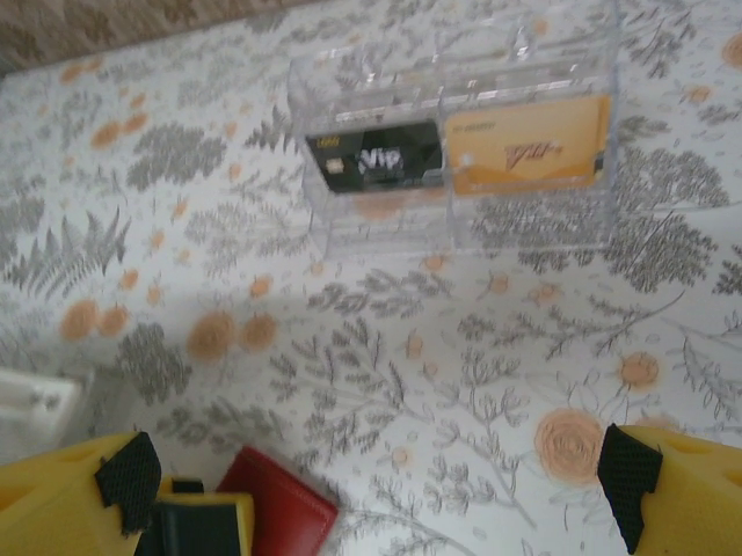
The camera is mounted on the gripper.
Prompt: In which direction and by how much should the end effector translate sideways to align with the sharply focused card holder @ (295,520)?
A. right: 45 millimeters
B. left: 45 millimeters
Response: B.

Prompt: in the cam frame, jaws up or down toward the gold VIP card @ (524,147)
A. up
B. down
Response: A.

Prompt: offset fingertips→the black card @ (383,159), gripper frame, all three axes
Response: right: 6 millimeters, up: 15 millimeters, forward: 238 millimeters

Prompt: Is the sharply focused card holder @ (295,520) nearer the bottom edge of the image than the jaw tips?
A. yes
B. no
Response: A.

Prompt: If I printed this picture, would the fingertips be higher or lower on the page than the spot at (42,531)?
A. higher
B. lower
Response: A.

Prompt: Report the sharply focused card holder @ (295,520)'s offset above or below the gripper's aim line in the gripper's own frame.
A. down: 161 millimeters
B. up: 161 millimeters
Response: A.

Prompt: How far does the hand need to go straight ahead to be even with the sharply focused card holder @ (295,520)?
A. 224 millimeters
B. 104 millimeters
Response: B.

